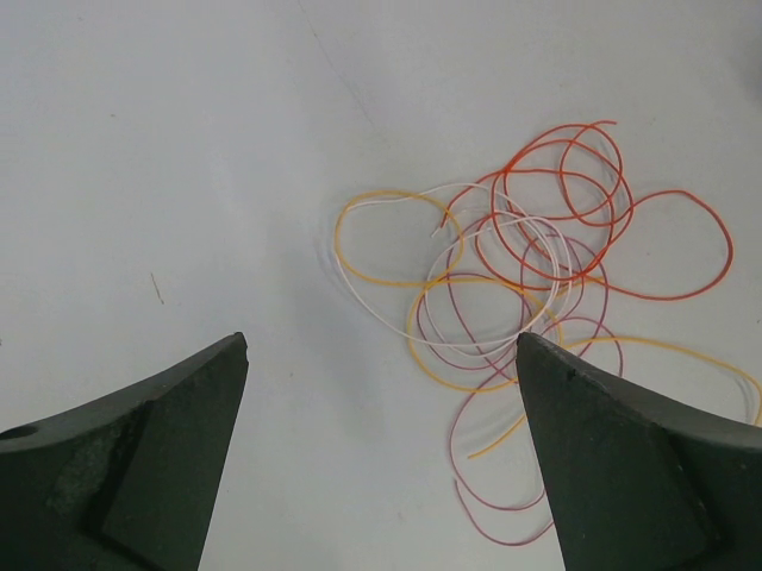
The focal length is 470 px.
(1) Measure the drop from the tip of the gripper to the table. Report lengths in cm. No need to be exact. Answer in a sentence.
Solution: The drop is 18 centimeters.
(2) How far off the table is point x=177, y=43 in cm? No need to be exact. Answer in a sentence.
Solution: It's 0 centimeters up.
